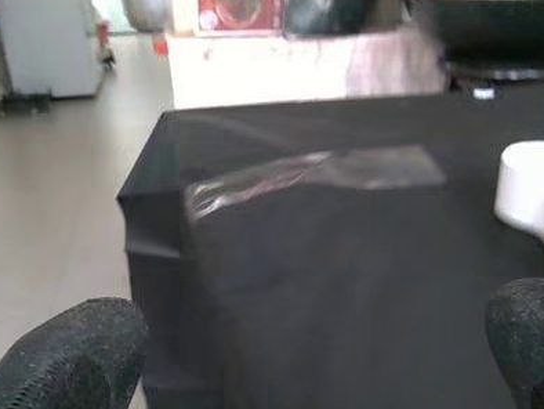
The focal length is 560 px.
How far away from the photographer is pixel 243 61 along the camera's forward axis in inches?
42.87

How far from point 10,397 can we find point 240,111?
0.493m

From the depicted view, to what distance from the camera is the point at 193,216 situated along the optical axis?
1.097ft

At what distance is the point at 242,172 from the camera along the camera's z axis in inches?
15.41

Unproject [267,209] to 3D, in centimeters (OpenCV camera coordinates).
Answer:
(-0.3, 0.3, 33.8)

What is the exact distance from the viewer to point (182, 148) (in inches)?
17.72

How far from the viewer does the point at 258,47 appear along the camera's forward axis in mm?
1087

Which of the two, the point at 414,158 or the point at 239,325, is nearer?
the point at 239,325

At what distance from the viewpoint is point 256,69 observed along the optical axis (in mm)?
1098

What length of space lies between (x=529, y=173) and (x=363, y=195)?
0.322 feet

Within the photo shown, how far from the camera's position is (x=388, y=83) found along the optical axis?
1.160 meters

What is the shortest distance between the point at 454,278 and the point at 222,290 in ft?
0.362

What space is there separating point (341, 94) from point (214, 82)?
0.256m

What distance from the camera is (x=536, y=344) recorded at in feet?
0.270

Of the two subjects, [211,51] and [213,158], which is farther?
[211,51]

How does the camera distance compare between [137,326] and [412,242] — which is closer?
[137,326]

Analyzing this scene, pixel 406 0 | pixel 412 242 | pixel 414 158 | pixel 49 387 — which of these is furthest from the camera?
pixel 406 0

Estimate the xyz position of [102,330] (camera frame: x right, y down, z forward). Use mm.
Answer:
(-26, 20, 85)

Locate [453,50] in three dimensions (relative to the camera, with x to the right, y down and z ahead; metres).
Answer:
(0.299, -0.251, 0.948)

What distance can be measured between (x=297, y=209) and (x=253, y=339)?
12.6cm

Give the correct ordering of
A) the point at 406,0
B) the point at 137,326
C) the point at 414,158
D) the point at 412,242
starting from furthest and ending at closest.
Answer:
the point at 406,0, the point at 414,158, the point at 412,242, the point at 137,326

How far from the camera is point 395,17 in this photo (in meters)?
1.211

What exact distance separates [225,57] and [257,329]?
0.912 m
